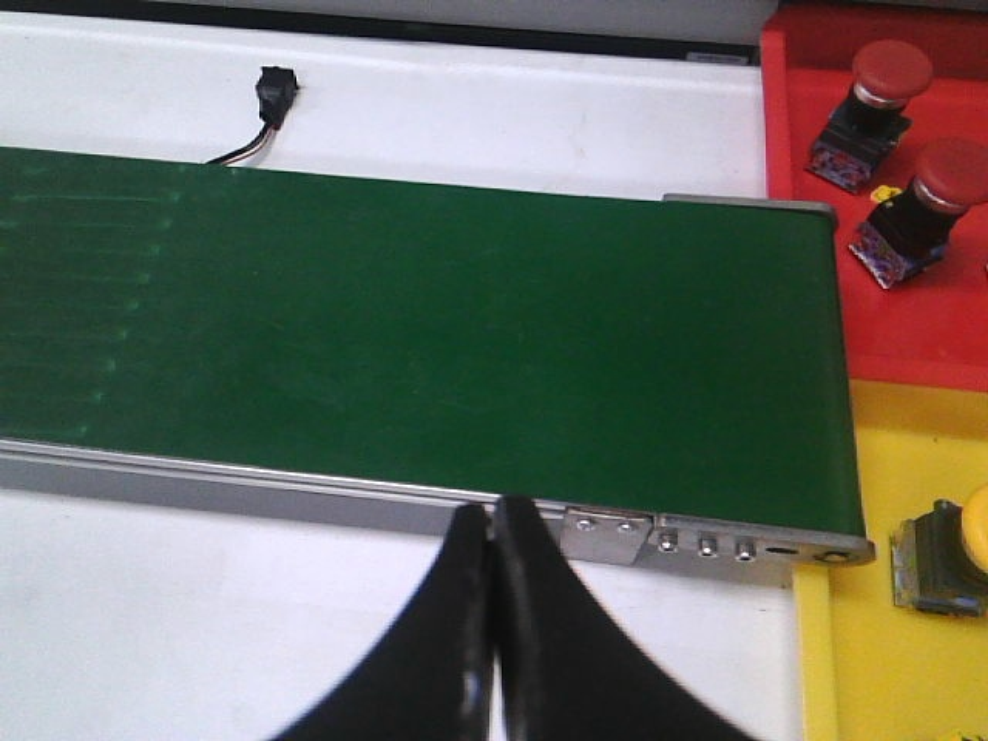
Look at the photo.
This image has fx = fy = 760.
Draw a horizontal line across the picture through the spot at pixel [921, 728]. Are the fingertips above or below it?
above
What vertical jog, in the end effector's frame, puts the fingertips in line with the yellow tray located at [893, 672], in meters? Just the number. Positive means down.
0.166
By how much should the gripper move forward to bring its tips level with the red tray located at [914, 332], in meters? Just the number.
0.277
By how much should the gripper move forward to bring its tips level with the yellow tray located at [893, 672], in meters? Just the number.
0.156
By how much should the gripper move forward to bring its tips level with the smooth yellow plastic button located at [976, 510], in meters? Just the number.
0.143
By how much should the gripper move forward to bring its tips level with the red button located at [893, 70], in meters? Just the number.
0.307
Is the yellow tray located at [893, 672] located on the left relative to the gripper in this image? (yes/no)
no
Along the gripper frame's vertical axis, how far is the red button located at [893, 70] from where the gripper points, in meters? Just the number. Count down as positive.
-0.069
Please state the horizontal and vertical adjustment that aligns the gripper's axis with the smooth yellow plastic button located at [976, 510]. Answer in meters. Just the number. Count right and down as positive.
(0.172, 0.080)
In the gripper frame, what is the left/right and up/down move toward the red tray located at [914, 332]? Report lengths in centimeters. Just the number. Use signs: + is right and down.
(21.4, 5.8)
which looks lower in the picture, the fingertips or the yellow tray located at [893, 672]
the yellow tray located at [893, 672]
